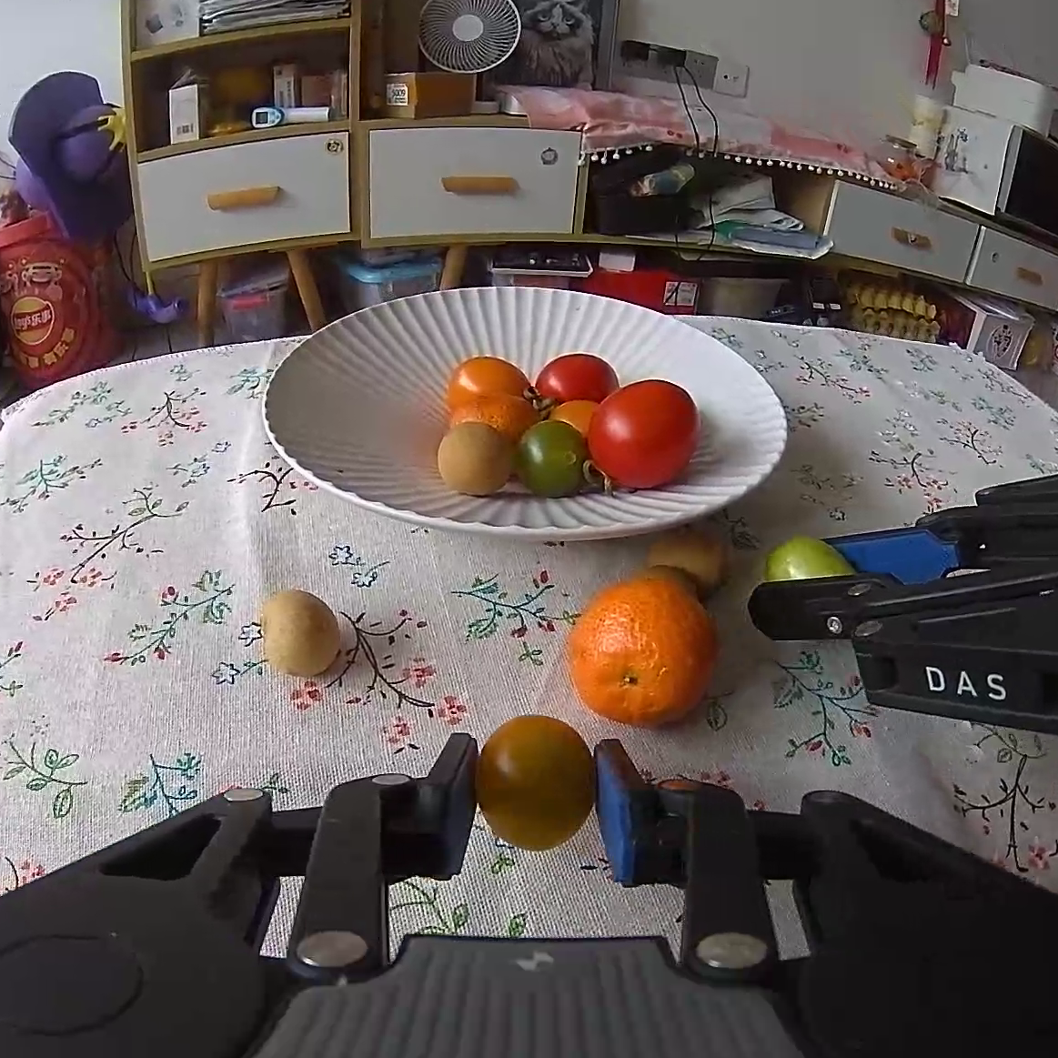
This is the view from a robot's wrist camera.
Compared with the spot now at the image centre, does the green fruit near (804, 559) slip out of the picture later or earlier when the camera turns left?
Earlier
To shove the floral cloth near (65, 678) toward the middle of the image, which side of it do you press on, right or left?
Left
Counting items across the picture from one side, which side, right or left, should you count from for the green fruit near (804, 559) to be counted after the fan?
Left
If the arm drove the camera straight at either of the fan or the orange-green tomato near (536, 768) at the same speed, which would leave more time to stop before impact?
The fan
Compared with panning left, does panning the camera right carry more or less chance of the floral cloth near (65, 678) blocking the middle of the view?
Less
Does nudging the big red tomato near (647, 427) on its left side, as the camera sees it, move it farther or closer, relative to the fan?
Farther
